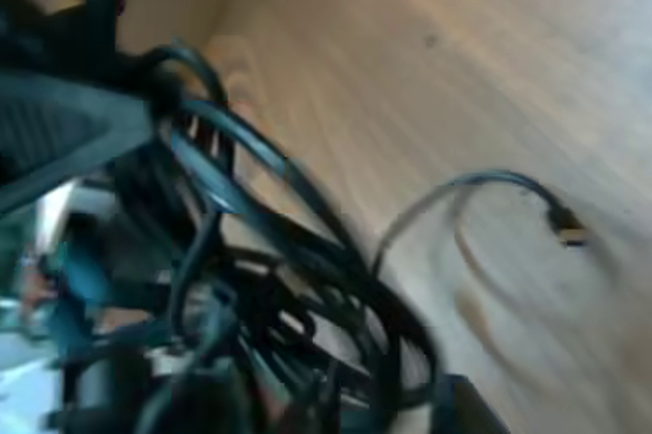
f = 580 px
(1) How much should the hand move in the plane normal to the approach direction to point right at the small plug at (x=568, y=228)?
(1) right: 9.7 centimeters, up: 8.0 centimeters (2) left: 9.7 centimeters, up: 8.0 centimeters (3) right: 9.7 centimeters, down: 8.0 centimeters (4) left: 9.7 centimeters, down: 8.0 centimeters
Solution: (3)
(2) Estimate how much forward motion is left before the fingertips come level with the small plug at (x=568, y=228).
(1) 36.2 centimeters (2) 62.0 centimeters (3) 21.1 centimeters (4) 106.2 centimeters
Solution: (3)
